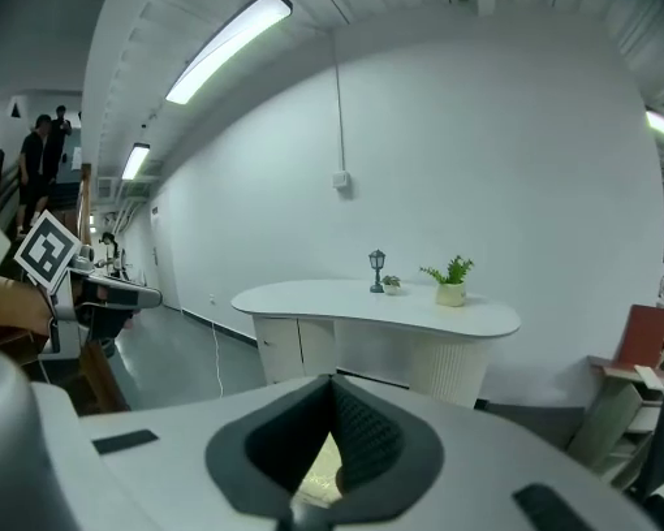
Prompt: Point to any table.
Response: [340, 301]

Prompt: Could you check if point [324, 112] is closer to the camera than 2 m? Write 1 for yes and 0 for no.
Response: 1

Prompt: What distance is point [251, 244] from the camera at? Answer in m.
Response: 1.46

